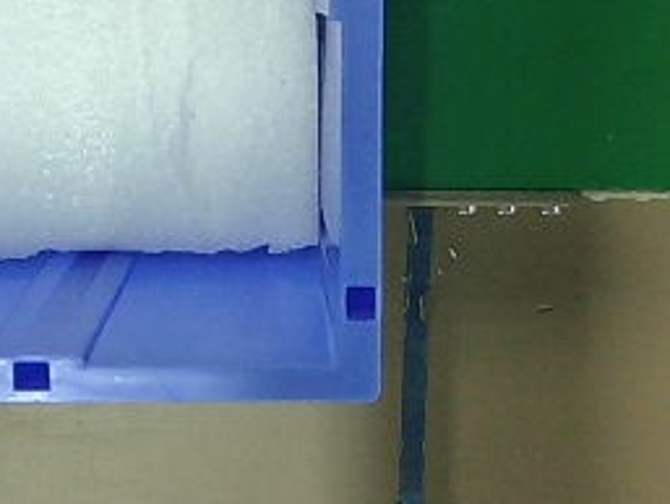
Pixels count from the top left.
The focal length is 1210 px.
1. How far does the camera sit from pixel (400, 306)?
Maybe 485 millimetres.
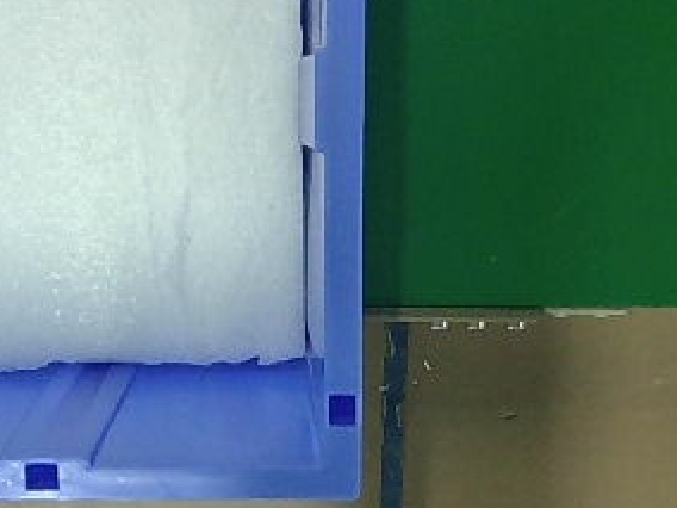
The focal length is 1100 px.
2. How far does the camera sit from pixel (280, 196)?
Maybe 422 millimetres.
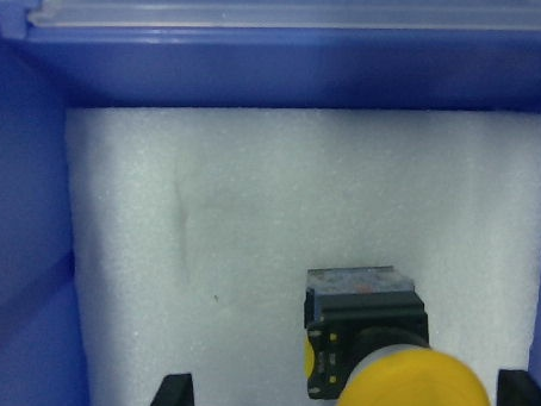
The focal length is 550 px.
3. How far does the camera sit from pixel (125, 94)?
Maybe 191 millimetres.
